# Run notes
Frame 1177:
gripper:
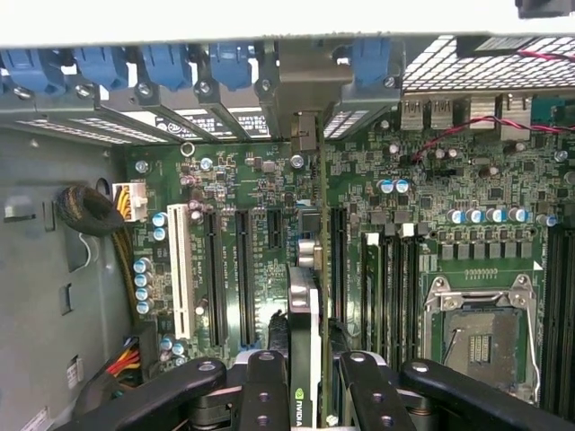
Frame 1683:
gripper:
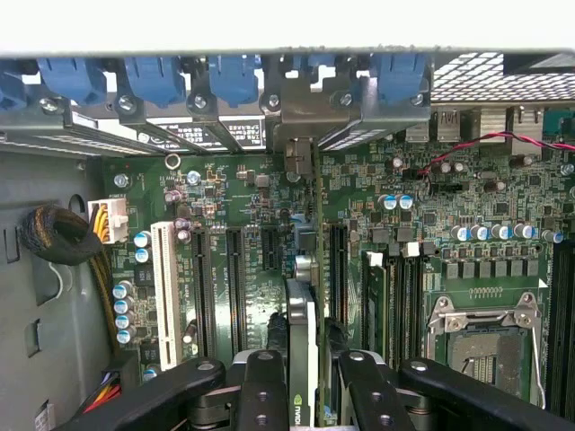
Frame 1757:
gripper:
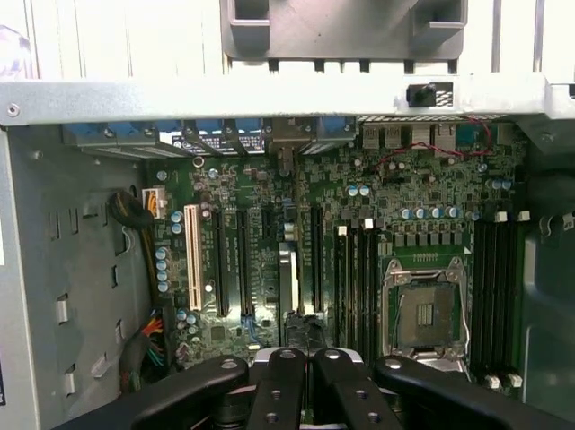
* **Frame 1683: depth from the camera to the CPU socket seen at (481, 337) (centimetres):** 22.5
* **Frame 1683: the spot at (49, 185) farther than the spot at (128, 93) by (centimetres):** 7.1
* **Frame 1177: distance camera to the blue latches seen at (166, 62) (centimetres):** 10.3
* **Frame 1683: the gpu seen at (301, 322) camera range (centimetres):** 14.3
